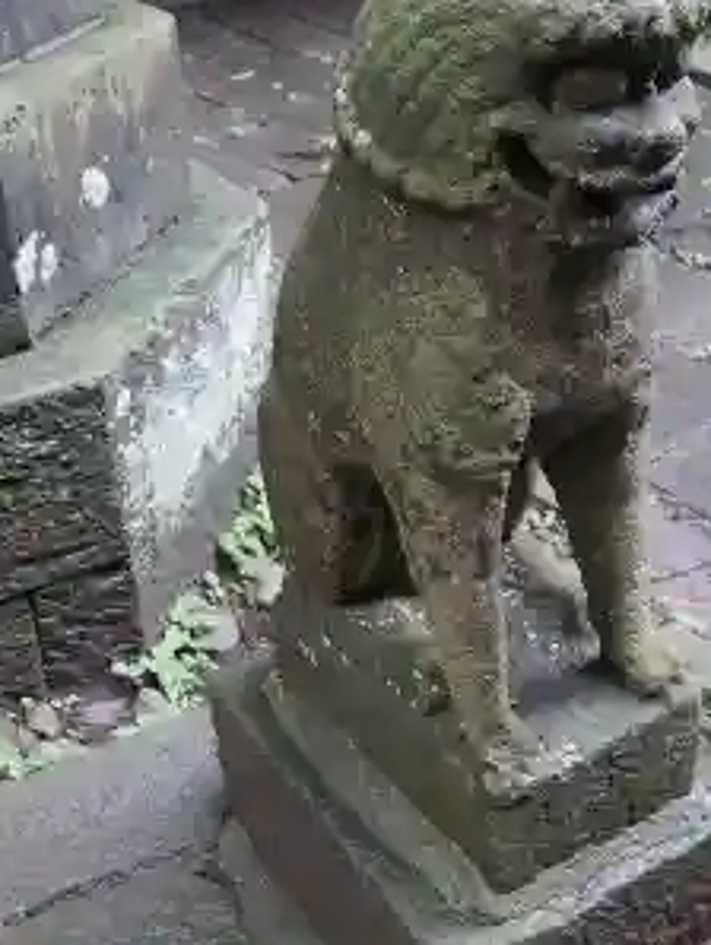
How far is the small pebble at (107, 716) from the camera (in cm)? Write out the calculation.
Edges: (76, 729), (132, 706)
Real size: about 11.0 cm
Apparent size = sqrt((132 - 76)^2 + (729 - 706)^2) = 61 px
Focal length: about 1520 px
Distance from the camera = focal length * real size / apparent size = 1520 * 11.0 / 61 = 274.1 cm
